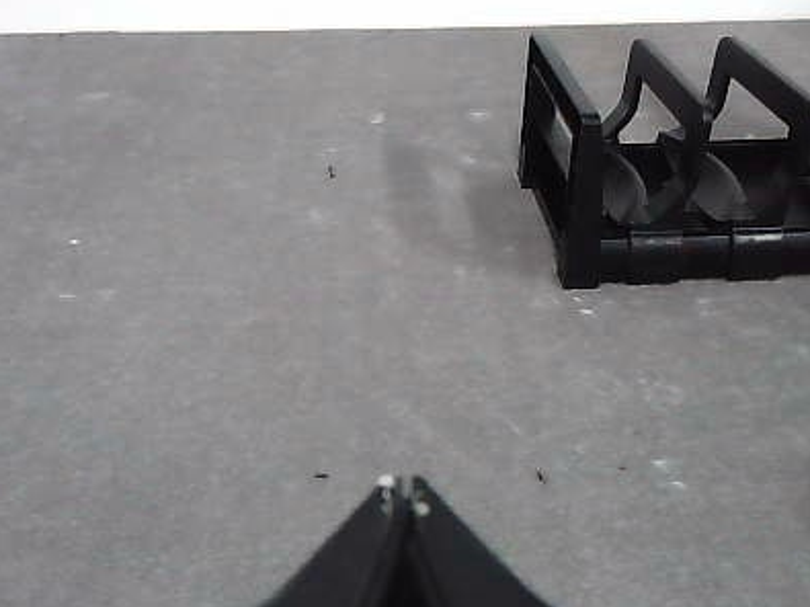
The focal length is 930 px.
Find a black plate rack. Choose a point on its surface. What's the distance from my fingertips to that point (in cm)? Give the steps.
Where the fingertips would meet: at (402, 509), depth ≈ 13.3 cm
Black plate rack: at (685, 206), depth ≈ 43.4 cm
Ahead = object depth − fingertip depth = 43.4 − 13.3 = 30.1 cm
Right of the fingertips ≈ 13.2 cm
Down from the fingertips ≈ -8.1 cm
Distance = √(ahead² + right² + down²) = √(30.1² + 13.2² + (-8.1)²) = 33.9 cm
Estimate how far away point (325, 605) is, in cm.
9.2
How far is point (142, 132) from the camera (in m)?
0.560
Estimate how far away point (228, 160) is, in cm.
52.4
